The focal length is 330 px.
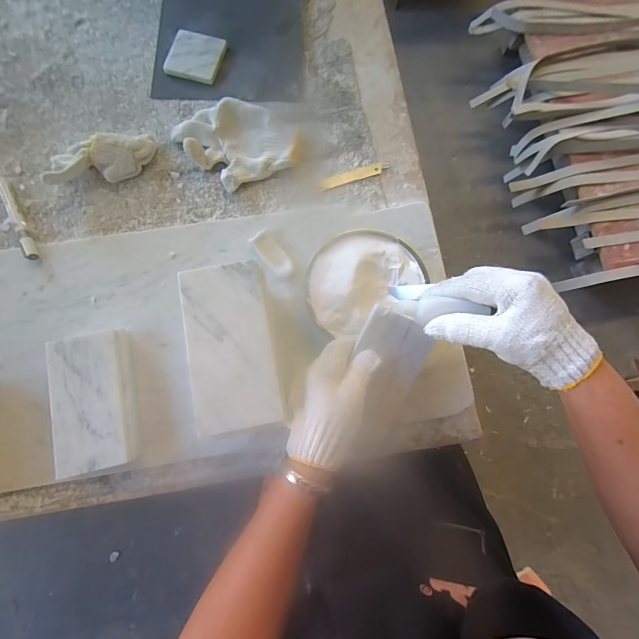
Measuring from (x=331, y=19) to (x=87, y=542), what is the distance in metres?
1.489

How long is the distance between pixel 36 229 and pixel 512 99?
156.2 centimetres

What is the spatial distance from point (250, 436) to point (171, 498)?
3.018 feet

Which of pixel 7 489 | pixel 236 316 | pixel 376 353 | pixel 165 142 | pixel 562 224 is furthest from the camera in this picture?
pixel 562 224

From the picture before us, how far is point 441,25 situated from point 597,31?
0.601 m

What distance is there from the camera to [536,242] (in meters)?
1.298

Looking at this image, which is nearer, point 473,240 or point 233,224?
point 233,224

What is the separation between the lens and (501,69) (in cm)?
142.3

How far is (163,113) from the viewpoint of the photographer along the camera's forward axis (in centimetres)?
48.7

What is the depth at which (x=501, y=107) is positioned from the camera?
1292 mm

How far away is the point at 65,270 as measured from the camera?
1.410ft

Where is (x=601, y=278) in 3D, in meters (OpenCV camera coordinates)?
(1.068, -0.157, 1.236)

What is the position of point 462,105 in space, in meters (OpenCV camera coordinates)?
(0.614, -0.918, 1.403)

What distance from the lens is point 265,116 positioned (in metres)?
0.476

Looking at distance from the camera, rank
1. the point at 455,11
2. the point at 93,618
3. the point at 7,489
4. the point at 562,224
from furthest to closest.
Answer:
the point at 455,11, the point at 562,224, the point at 93,618, the point at 7,489

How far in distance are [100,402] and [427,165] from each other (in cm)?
148.7

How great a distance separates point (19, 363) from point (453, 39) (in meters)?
1.994

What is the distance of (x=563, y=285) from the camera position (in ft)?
4.263

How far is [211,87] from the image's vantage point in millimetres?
493

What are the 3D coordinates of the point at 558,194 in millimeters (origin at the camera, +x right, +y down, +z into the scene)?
(941, -491, 1285)

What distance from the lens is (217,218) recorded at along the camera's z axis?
459mm

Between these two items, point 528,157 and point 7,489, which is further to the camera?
point 528,157

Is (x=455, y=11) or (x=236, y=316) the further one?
(x=455, y=11)
